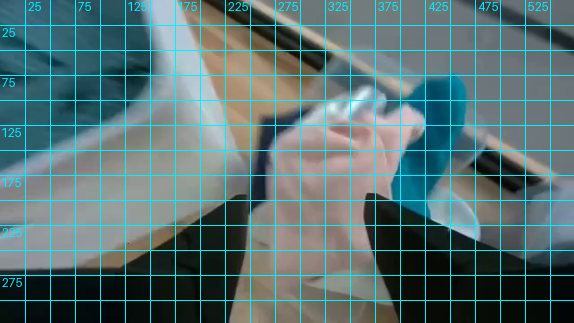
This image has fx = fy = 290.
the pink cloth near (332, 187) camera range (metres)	0.174
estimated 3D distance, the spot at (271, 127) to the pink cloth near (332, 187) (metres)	0.074
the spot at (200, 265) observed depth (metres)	0.062
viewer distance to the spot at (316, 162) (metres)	0.179
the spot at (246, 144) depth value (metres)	0.333
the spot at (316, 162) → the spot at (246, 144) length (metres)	0.167
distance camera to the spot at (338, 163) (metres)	0.172
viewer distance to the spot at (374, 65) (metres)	0.333
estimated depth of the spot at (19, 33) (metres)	0.218
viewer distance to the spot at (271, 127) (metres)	0.222
